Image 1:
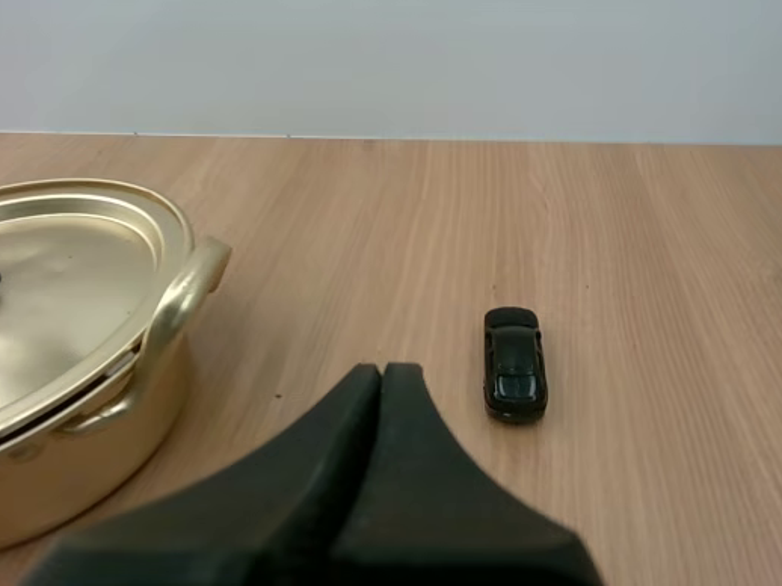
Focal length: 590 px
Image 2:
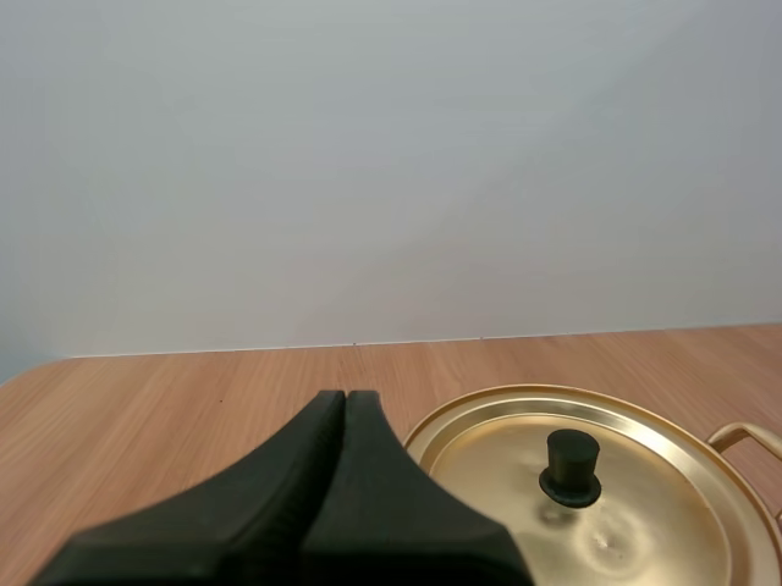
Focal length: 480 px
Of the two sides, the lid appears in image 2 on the right.
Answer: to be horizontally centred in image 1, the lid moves right.
